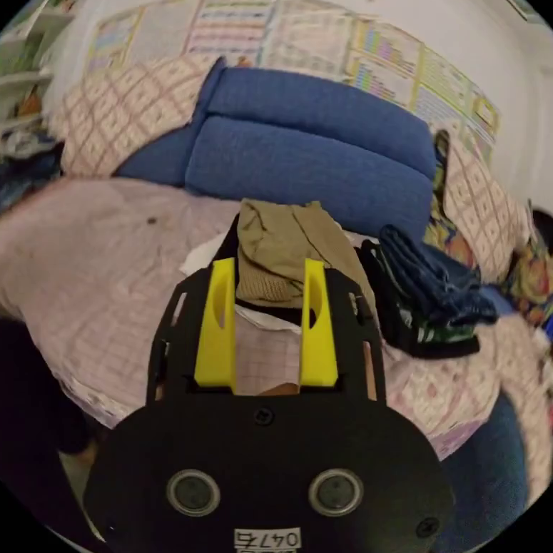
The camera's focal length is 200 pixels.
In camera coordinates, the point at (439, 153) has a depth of 114.2 centimetres.
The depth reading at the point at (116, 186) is 96.0 centimetres.
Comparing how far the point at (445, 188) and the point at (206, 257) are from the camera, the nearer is the point at (206, 257).
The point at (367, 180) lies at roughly 108.2 centimetres from the camera.
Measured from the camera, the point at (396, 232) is 85.7 centimetres away.
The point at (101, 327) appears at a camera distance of 37.7 centimetres.
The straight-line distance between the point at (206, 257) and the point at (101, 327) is 38.3 centimetres.
